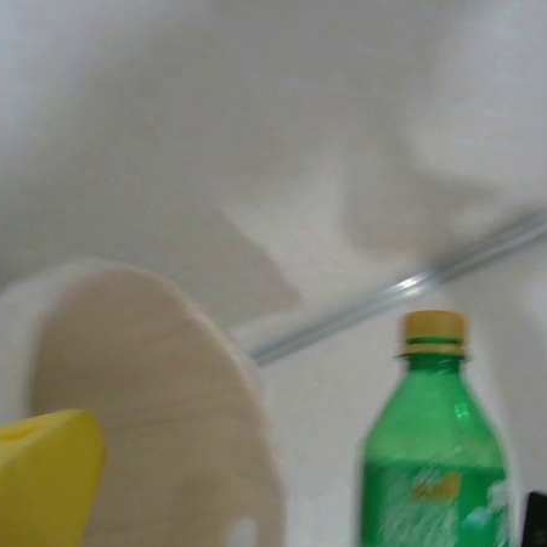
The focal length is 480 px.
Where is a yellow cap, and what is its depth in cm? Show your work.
Location: (430, 331)
Endpoints: (402, 332), (464, 333)
Size in pixels = sqrt((464 - 402)^2 + (333 - 332)^2) = 62 px
True size: about 2.7 cm
Distance from the camera = focal length * true size / size in pixels = 480 * 2.7 / 62 = 20.9 cm
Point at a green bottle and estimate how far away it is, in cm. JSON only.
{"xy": [433, 528], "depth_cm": 16.4}
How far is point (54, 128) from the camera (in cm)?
45.2
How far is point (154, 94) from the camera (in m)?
0.452
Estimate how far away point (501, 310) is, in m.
0.825
